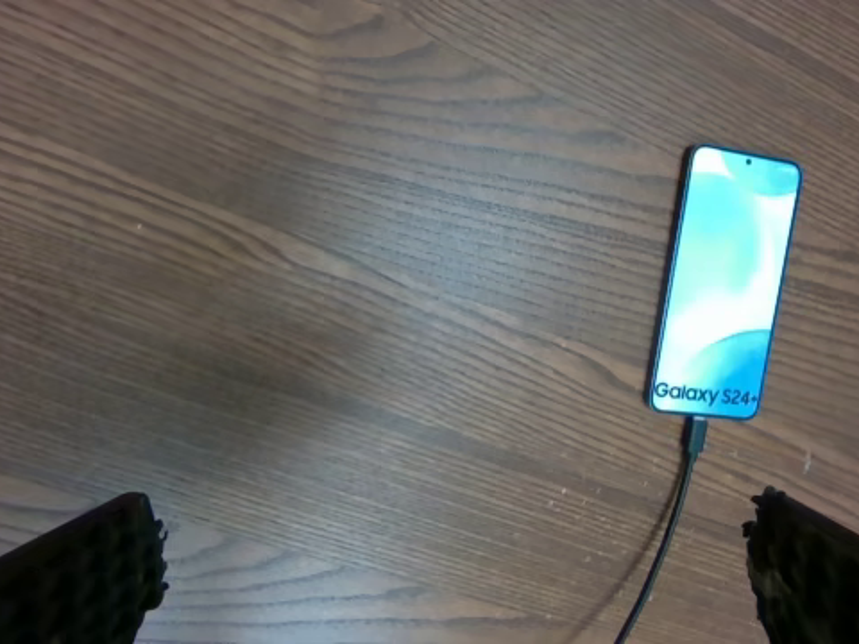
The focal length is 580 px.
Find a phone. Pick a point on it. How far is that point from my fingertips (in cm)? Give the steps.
Where the fingertips would meet: at (433, 529), depth ≈ 9.5 cm
Phone: at (743, 185), depth ≈ 33.7 cm
Ahead = object depth - fingertip depth = 33.7 - 9.5 = 24.2 cm
Right of the fingertips ≈ 17.8 cm
Down from the fingertips ≈ -11.4 cm
Total distance = √(ahead² + right² + down²) = √(24.2² + 17.8² + (-11.4)²) = 32.1 cm
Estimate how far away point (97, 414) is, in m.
0.290
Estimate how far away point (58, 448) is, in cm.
28.8
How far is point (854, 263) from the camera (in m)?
0.369
